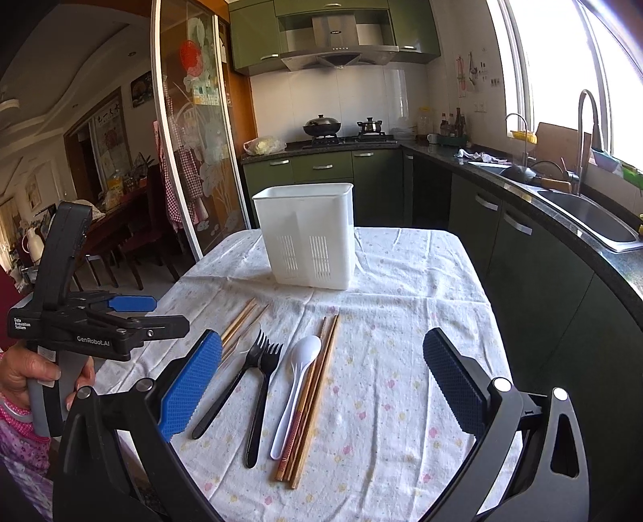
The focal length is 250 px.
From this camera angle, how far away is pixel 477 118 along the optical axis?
4.247ft

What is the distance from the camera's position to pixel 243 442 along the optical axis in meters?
0.198

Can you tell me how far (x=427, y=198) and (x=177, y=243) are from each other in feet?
7.673

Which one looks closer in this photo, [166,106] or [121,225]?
[166,106]

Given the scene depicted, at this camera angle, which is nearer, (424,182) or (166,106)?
(166,106)

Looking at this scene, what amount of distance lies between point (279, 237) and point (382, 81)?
2.376m

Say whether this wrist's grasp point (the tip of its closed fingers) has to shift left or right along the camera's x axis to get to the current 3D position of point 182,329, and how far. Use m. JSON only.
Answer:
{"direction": "left", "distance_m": 0.113}

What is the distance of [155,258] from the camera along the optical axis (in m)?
2.322

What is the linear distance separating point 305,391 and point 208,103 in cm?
178.6

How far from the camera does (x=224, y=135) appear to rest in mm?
1577

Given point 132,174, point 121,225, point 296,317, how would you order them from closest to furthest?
point 296,317 < point 121,225 < point 132,174

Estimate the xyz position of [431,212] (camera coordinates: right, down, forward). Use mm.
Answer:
(646, -306, 1306)

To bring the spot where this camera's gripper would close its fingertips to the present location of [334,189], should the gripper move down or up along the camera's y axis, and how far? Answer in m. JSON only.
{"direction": "up", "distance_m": 0.151}

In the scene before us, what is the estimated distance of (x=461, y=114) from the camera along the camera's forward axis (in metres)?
1.431

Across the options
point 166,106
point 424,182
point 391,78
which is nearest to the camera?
point 166,106

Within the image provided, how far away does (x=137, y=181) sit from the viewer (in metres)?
1.821

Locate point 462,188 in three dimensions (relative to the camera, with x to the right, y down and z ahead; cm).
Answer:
(59.0, -31.4, 86.3)

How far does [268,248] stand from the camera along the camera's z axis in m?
0.398

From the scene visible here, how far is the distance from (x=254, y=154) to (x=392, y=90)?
1471mm

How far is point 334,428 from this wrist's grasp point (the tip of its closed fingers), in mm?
149

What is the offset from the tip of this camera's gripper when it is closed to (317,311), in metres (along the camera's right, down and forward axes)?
(-0.004, 0.032, 0.230)

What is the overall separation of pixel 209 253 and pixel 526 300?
860 millimetres

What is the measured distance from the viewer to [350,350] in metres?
0.294

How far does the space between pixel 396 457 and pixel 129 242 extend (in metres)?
2.271

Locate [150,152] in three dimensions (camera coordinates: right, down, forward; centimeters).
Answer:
(-201.4, -134.8, 224.1)

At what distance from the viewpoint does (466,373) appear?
0.075m

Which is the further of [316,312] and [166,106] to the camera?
[166,106]
